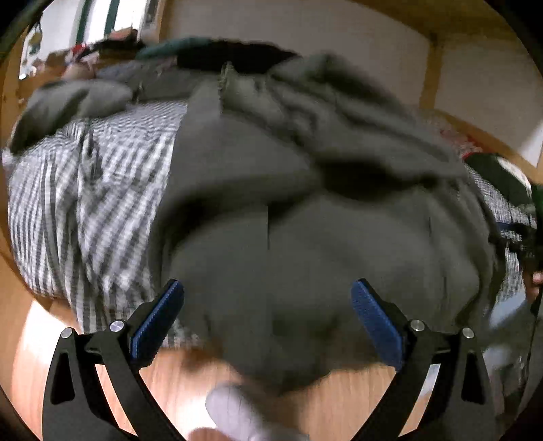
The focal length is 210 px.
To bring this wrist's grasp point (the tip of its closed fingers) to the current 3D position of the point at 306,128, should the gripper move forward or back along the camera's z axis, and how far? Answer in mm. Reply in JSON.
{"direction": "forward", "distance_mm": 56}

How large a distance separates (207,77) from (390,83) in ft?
4.50

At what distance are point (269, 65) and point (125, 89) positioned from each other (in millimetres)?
434

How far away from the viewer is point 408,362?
0.149ft

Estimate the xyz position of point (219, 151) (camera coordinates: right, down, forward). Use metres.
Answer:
(-0.039, -0.058, 0.151)

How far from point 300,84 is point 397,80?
1537 mm

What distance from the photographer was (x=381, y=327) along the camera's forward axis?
7.0 centimetres

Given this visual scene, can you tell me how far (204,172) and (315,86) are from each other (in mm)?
200

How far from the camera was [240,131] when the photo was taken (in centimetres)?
17.0

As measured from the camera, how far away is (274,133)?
18.4cm

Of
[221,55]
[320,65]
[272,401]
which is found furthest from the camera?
[221,55]

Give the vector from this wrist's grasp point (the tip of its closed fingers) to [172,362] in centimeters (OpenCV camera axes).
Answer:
(-10.6, 11.2, 4.4)

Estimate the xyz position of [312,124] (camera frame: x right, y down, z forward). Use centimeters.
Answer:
(4.4, -10.3, 19.0)

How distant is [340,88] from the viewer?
0.23 meters

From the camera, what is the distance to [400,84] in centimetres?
106.9

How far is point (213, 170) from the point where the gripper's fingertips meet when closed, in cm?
8.4

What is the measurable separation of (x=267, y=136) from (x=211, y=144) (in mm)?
51

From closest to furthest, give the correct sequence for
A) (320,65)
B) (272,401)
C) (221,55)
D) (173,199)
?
(173,199), (272,401), (320,65), (221,55)

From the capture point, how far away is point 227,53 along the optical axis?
1.544 feet

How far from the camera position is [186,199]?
12.8 centimetres

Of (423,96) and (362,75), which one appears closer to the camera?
(362,75)

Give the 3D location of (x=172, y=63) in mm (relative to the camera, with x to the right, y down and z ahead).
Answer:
(-314, -531, 471)

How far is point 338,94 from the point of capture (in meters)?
0.23

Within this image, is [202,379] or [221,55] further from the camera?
[221,55]

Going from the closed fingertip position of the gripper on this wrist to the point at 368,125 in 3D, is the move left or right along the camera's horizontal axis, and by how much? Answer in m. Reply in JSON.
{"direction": "right", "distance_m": 0.124}

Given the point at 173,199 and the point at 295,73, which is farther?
the point at 295,73

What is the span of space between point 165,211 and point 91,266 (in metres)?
0.09
